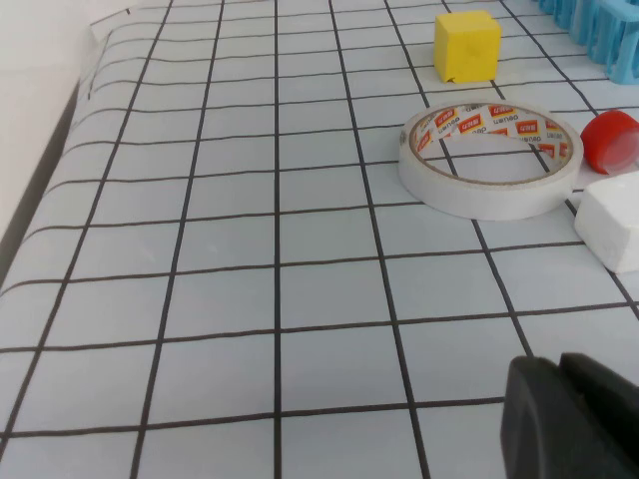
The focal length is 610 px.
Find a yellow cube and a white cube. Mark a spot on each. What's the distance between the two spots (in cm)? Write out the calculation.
Yellow cube: pixel (466, 35), depth ≈ 40.3 cm
White cube: pixel (606, 224), depth ≈ 26.7 cm
Difference in the image plane ≈ 13.3 cm
Depth difference = 40.3 - 26.7 = 13.6 cm
Total distance = sqrt(difference in the image plane^2 + depth difference^2) = sqrt(13.3^2 + 13.6^2) = 19.0 cm
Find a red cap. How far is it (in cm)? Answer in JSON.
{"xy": [611, 137], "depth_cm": 31.6}
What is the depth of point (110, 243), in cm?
30.9
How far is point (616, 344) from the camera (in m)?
0.243
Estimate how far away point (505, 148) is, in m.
0.357
